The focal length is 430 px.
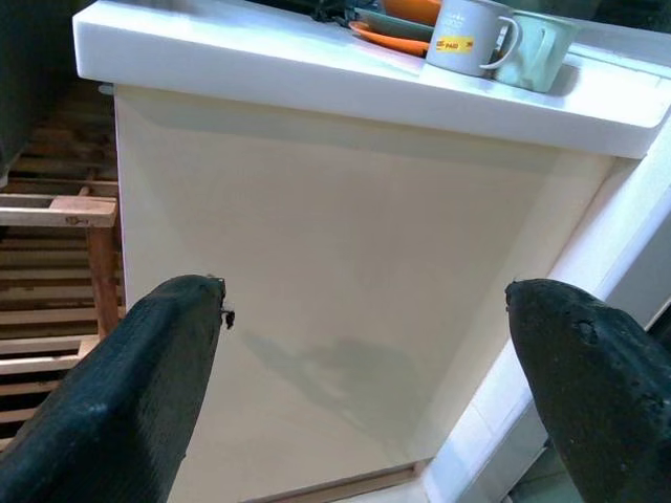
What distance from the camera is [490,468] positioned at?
2.527ft

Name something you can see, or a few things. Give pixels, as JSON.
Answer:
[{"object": "counter", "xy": [347, 263]}]

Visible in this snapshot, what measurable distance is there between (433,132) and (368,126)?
0.233 ft

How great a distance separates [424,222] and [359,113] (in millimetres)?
160

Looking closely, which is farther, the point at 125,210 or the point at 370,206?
the point at 370,206

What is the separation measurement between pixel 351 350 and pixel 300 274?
16.6cm

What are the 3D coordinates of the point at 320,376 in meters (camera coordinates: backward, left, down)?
(-0.571, 0.022, 0.174)

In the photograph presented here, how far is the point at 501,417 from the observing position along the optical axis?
0.697 meters

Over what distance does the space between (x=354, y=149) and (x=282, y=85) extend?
91 mm

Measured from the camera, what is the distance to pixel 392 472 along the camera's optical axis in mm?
890

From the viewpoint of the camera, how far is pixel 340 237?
1.430 feet

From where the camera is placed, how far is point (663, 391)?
60 millimetres

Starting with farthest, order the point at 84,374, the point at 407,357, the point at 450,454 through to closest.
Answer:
the point at 450,454 → the point at 407,357 → the point at 84,374

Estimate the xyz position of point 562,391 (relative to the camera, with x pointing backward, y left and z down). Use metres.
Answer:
(-0.079, -0.043, 0.027)

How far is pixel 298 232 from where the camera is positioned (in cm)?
41.5

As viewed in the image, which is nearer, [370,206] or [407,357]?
[370,206]

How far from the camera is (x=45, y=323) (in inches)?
21.09

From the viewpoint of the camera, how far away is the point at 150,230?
36.8 cm
